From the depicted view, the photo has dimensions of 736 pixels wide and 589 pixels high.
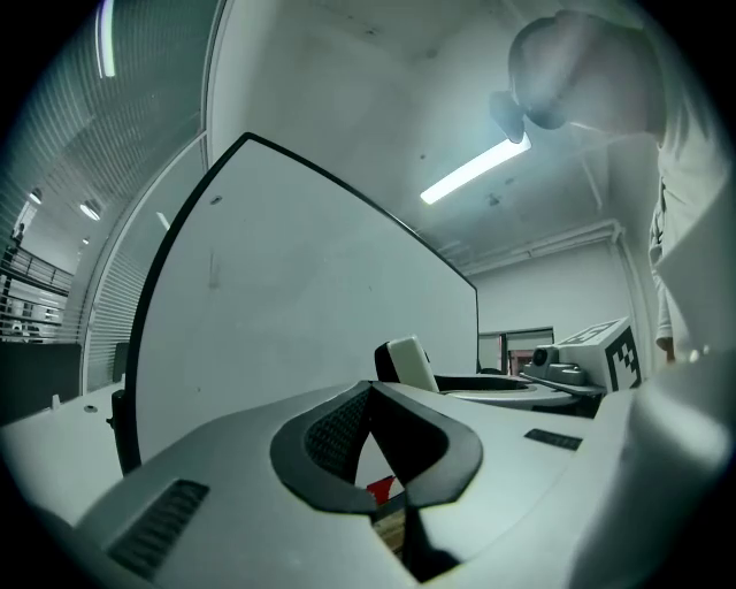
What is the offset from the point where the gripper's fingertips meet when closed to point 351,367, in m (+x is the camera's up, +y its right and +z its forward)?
(-0.106, -0.044, 0.247)

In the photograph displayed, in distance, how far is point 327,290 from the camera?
35.4cm

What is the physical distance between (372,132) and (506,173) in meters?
1.606

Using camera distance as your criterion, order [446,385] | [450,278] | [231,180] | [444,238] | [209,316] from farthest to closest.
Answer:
[444,238] → [450,278] → [231,180] → [209,316] → [446,385]

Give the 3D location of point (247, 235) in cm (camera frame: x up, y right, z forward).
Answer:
(10.7, -21.8, 26.9)

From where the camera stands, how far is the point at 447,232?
7.838ft

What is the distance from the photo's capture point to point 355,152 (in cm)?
197.0

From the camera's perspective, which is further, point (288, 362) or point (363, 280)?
point (363, 280)

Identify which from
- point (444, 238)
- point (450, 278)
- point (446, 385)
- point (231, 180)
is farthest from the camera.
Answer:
point (444, 238)

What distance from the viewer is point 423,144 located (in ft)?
5.540

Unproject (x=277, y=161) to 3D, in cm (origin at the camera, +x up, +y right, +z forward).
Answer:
(31.0, -21.1, 32.0)

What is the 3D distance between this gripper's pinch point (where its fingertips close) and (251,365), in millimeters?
247

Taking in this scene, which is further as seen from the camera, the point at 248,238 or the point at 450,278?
the point at 450,278

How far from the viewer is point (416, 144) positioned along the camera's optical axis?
5.617ft

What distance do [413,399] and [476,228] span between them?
2.654m

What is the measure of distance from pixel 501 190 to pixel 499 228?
0.623m

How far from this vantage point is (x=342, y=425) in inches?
3.03

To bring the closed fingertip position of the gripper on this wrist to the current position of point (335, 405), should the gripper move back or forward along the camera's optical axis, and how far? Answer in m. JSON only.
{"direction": "back", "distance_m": 0.032}

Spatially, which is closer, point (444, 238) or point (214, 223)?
point (214, 223)

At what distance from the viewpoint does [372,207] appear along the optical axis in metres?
0.486

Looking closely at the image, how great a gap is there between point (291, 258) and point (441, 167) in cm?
251.9

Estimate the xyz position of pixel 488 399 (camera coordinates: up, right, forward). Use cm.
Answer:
(-6.5, 7.3, 8.4)

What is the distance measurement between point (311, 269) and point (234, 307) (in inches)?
6.27

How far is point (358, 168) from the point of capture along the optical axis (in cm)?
219.9

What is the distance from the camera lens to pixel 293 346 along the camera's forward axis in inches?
11.52

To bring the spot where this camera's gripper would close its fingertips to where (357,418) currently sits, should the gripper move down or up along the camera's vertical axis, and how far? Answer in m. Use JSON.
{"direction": "down", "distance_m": 0.020}

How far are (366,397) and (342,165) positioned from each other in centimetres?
287.7
